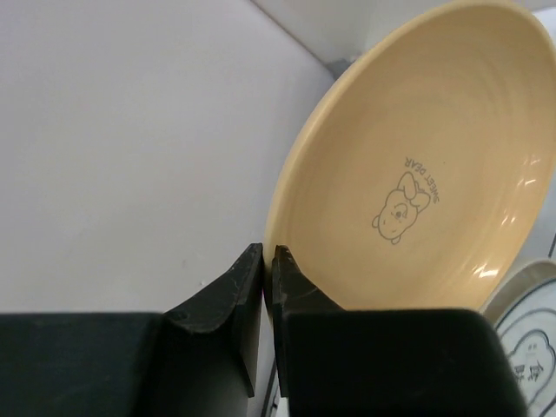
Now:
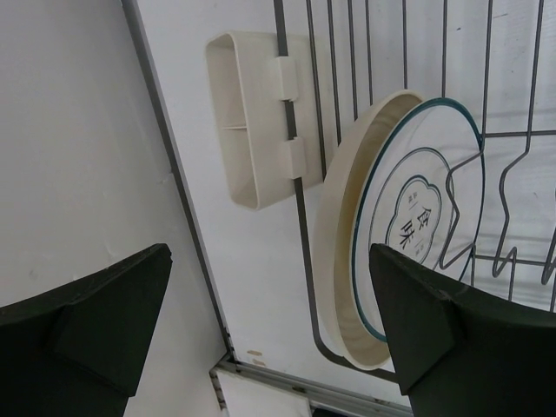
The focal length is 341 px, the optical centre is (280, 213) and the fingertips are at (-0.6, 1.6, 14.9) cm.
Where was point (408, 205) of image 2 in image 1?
[527, 351]
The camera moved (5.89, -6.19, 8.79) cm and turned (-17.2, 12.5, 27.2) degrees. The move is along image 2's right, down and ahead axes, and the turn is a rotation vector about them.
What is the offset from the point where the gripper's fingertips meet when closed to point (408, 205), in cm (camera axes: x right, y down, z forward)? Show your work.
Match in image 1: (527, 351)
Lens distortion: small
With the camera's turn undone = (527, 351) rotated by (17.2, -12.5, -27.2) degrees = (433, 144)
Parallax in y = 144 - 205 = -61 px
Pixels from centre = 144 - 213 = -69 px
Depth = (focal length × move down - pixels from centre × move ahead) / parallax = (341 × (-6.19) - (-69) × 8.79) / (-61) = (-2110.79 - (-606.51)) / (-61) = -1504.28 / (-61) = 24.7 cm
Right of the camera = (x - centre x) × depth / focal length = (408 - 280) × 24.7 / 341 = 9.3 cm
Down from the camera = (y - centre y) × depth / focal length = (205 - 213) × 24.7 / 341 = -0.6 cm
From the fingertips = (right, down, depth) - fingertips = (9.3, -0.6, 24.7) - (-0.6, 1.6, 14.9) = (9.9, -2.2, 9.8) cm
Between the fingers? no
